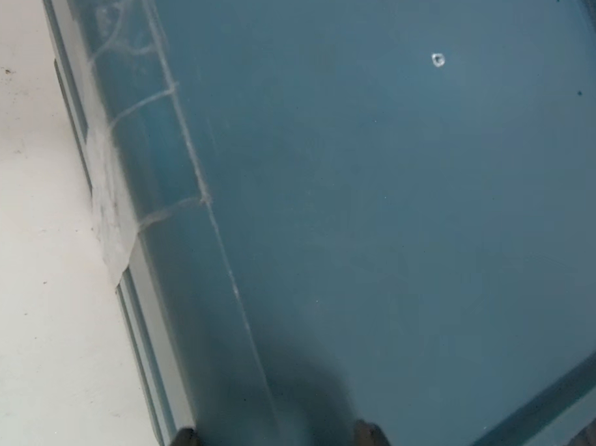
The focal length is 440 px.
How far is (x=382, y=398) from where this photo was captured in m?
0.115

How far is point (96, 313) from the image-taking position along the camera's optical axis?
287 mm

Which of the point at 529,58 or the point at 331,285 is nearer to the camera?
the point at 331,285

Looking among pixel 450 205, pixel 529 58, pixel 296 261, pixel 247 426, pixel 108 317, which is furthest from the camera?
pixel 108 317

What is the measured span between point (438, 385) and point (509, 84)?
0.096 m

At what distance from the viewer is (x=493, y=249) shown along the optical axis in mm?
136

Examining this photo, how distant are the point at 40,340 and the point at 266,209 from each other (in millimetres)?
235

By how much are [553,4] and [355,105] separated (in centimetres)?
10.3

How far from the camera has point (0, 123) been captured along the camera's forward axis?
284mm

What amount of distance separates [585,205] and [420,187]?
69mm

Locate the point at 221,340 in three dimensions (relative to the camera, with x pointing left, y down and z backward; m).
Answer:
(0.015, 0.022, -0.089)

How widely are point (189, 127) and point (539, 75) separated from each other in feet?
0.419

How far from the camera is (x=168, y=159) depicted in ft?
0.293

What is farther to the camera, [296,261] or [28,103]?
[28,103]

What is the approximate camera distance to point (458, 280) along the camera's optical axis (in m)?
0.129

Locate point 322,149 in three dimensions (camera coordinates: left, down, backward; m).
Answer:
(-0.006, -0.019, -0.117)

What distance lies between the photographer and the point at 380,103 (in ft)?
0.417

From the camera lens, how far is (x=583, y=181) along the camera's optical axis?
156 millimetres

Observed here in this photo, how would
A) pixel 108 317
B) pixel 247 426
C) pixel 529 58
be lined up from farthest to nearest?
1. pixel 108 317
2. pixel 529 58
3. pixel 247 426

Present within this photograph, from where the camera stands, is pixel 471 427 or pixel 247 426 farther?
pixel 471 427

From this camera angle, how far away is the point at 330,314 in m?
0.112

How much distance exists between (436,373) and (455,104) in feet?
0.251

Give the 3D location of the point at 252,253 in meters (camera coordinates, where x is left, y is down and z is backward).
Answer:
(0.011, 0.007, -0.106)
